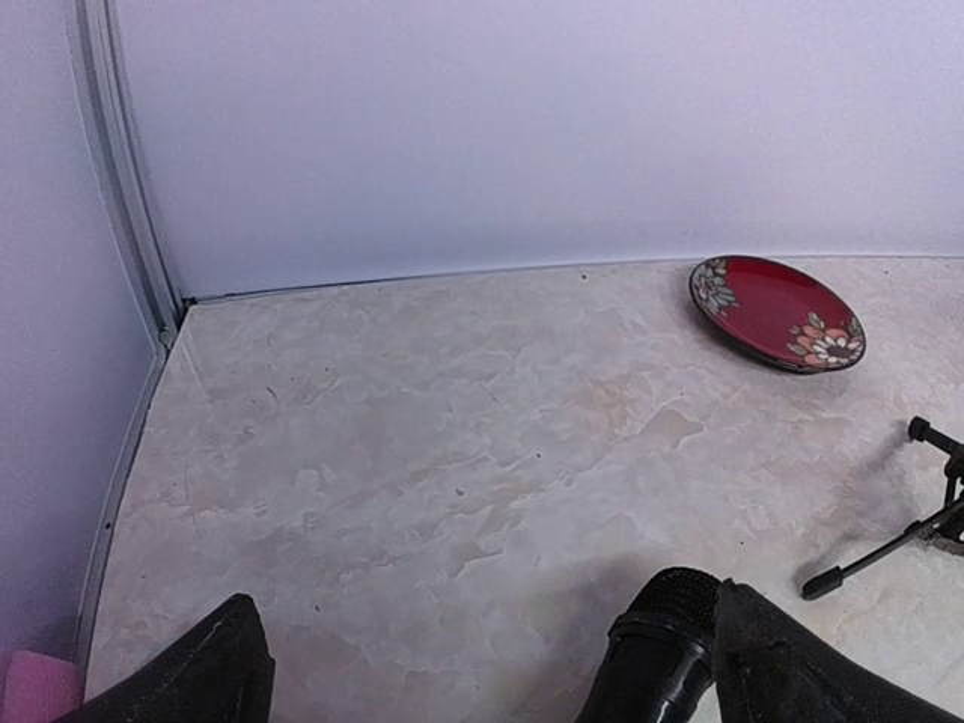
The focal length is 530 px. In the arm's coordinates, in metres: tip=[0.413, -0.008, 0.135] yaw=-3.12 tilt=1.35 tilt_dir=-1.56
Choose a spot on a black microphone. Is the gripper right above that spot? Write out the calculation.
Black microphone: at (654, 677)
Going straight down, the gripper lands: below the image
Gap right in the image ≈ 0.060 m
Gap up in the image ≈ 0.012 m
Image right, in the arm's axes = (cos(yaw), sin(yaw)) = (cos(-3.12), sin(-3.12)) = (-1.000, -0.022)
Image up, in the arm's axes = (-sin(yaw), cos(yaw)) = (0.022, -1.000)
Move = gap right × image right + gap up × image up = 0.060 × (-1.000, -0.022) + 0.012 × (0.022, -1.000) = (-0.060, -0.013) m
Goal = tip + move = (0.413, -0.008) + (-0.060, -0.013) = (0.353, -0.021) m
Distance to move = √((-0.060)² + (-0.013)²) = 0.061 m
Lined up (within 0.02 m)? 0.061 ≥ 0.02, so no
